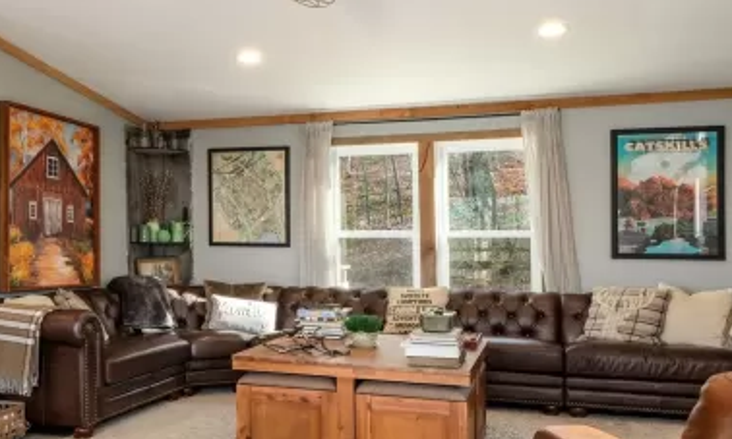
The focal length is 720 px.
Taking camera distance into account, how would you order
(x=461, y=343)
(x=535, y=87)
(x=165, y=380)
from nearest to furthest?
(x=461, y=343) < (x=165, y=380) < (x=535, y=87)

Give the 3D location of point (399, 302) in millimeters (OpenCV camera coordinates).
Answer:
(238, 643, 5638)

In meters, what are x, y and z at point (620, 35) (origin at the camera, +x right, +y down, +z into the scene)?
(1.53, -1.12, 4.79)

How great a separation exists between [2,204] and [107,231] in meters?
1.32

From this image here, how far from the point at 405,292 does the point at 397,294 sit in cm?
6

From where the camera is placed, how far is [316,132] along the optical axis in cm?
634

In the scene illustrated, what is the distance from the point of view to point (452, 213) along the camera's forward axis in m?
6.35

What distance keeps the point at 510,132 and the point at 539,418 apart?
246cm

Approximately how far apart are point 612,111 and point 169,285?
12.5ft

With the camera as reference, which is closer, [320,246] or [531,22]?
[531,22]

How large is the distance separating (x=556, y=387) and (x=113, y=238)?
368cm

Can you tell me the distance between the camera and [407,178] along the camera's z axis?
641cm

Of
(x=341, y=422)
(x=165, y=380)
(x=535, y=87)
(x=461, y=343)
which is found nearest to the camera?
(x=341, y=422)

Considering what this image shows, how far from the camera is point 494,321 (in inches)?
217

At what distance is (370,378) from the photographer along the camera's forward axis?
3.49 m

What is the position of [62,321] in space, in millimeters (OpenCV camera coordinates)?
(-1737, 587, 3929)

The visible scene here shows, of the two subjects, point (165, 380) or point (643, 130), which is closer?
point (165, 380)

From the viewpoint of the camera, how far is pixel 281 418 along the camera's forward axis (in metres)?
3.56

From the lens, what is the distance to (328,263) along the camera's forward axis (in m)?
6.29

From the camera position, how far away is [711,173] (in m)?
5.81

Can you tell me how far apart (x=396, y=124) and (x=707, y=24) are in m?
2.48

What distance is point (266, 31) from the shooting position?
15.5 ft
